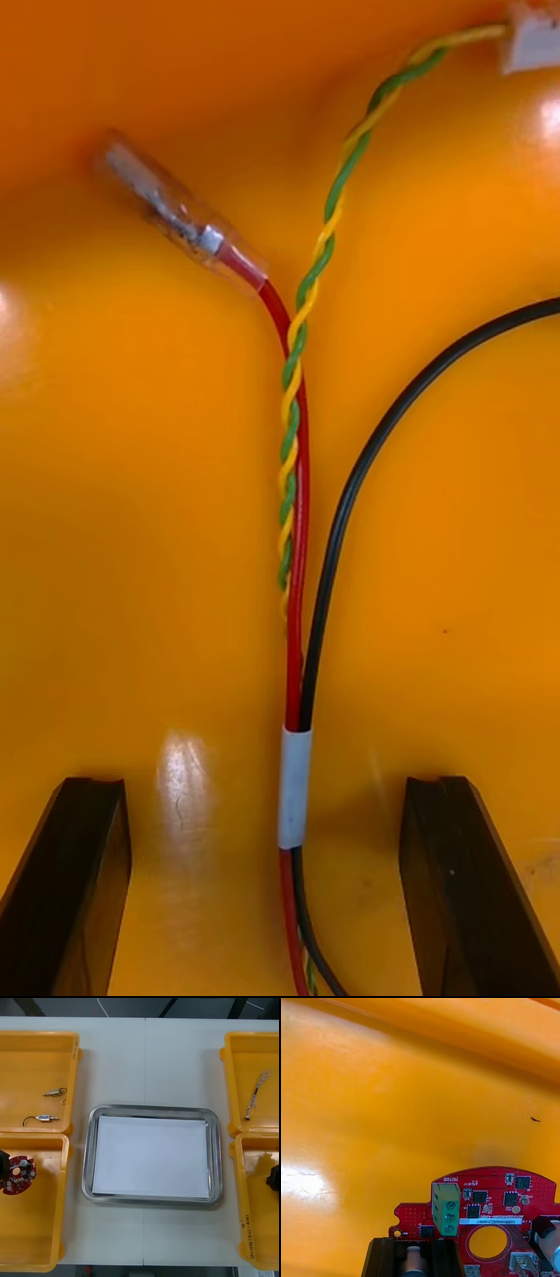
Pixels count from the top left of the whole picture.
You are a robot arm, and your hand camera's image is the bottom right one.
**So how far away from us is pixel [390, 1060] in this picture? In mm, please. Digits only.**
146

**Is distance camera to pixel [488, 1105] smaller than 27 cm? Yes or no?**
yes

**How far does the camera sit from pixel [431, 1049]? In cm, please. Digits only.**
14.5

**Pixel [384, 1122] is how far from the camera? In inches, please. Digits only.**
6.3

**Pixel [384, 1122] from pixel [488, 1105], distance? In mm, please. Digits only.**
74

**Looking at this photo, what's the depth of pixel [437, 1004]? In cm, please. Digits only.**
7.9

